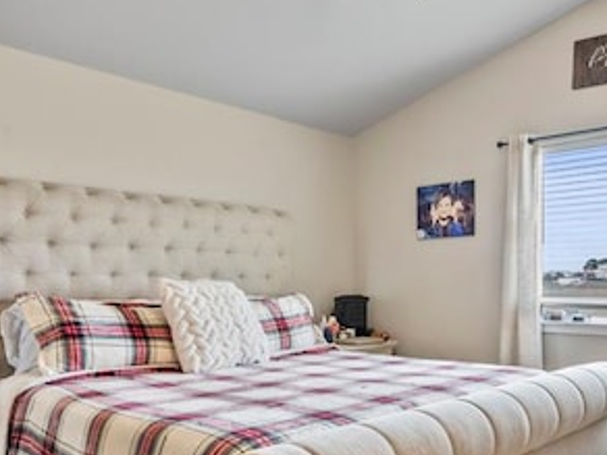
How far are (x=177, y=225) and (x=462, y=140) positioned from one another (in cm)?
189

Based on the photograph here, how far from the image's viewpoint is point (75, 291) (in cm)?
304

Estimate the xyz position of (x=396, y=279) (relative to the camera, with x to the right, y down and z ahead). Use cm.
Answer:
(68, 38, 418)

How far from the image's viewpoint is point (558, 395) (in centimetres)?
187

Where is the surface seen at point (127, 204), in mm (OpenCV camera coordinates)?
(-907, -102, 3267)

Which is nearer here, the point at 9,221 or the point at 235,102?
the point at 9,221

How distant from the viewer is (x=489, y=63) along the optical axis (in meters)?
3.79

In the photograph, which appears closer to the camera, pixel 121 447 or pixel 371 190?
pixel 121 447

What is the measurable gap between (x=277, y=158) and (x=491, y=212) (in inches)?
58.0

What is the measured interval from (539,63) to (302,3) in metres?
1.50

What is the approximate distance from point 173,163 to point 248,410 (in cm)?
214

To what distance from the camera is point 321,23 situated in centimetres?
324

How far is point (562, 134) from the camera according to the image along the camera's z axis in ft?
11.1

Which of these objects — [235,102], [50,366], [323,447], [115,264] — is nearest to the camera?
[323,447]

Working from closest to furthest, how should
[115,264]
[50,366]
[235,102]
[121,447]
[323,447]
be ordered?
1. [323,447]
2. [121,447]
3. [50,366]
4. [115,264]
5. [235,102]

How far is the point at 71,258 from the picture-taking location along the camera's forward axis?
9.95 feet

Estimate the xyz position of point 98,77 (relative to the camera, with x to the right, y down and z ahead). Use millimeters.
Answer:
(-1050, -761, 3346)

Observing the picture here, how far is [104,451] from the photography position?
1660mm

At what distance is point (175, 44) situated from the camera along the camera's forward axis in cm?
323

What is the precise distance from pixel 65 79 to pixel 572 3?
2.76 m

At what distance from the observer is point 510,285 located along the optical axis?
342cm

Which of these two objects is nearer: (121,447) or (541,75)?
(121,447)

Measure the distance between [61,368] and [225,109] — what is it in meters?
1.99
